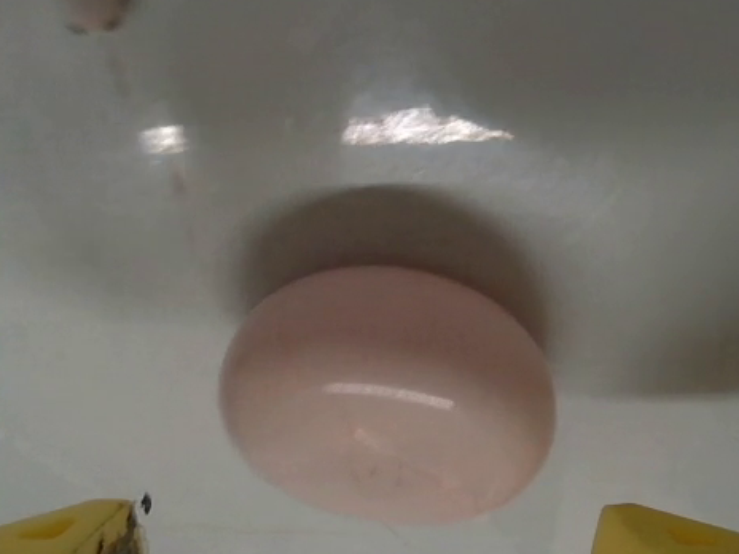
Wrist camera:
How far away from the viewer does pixel column 563, row 518 sit? Report lengths in inches. Answer in a sentence.
It's roughly 5 inches from the lens.
How far away from the viewer does pixel column 703, row 308 sit? Report lengths in inches. Answer in a sentence.
It's roughly 3 inches from the lens.
How far away from the viewer does pixel column 641, row 487 sit? Report lengths in inches. Answer in a sentence.
It's roughly 5 inches from the lens.
How far away from the viewer does pixel column 64, row 69 sit? Report lengths in inches. Answer in a sentence.
It's roughly 3 inches from the lens.
How far away from the viewer does pixel column 717, row 226 sit? Report lengths in inches. Answer in a sentence.
It's roughly 3 inches from the lens.
